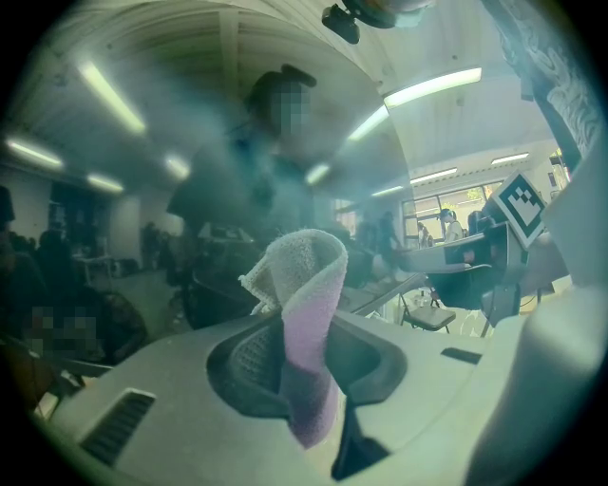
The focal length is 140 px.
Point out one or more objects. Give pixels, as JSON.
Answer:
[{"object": "cloth", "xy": [306, 286]}]

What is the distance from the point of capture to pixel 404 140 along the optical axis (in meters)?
2.240
